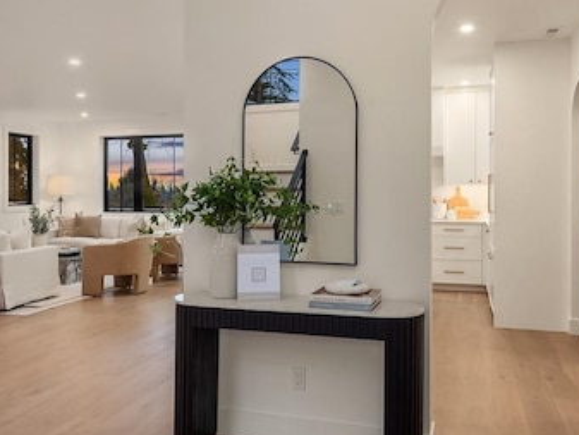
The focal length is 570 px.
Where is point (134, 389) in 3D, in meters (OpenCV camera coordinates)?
(-0.99, 1.10, 3.74)

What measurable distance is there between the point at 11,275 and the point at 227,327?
4.35m

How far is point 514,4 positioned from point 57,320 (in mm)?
4961

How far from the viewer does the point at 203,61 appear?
2.98 metres

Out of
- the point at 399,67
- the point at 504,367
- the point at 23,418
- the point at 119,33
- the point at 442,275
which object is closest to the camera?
the point at 399,67

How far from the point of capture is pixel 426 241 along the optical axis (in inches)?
106

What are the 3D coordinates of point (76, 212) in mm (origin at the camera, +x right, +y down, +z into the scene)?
(-4204, -119, 11333)

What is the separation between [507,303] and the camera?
5226 millimetres

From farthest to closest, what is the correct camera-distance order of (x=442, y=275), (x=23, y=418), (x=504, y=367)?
(x=442, y=275), (x=504, y=367), (x=23, y=418)

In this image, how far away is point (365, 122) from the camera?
8.94ft

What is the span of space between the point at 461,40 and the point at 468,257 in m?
2.92

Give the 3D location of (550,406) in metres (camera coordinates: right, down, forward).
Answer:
(1.55, 1.11, 3.41)

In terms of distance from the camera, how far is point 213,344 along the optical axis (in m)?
2.95

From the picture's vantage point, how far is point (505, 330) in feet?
16.9

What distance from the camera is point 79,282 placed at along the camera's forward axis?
8.16 metres

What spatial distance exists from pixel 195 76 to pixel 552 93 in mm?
3497

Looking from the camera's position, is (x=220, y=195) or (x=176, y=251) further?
(x=176, y=251)

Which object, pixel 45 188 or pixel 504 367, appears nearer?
pixel 504 367

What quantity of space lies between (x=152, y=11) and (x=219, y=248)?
241 cm

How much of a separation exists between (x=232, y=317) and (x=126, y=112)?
26.4ft

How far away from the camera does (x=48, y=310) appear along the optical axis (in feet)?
20.2

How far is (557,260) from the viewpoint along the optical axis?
508 centimetres

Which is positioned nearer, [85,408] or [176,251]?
[85,408]
